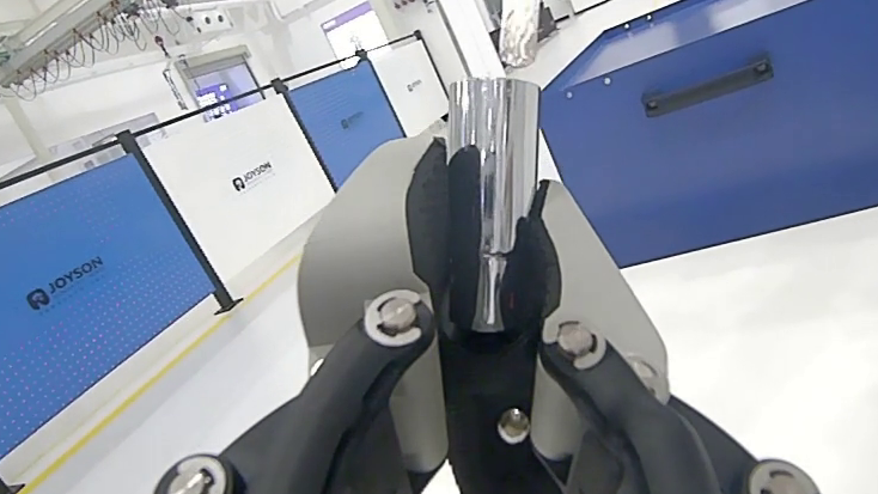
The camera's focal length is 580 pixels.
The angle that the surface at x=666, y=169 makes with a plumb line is 1°.
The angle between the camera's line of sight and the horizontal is 17°.
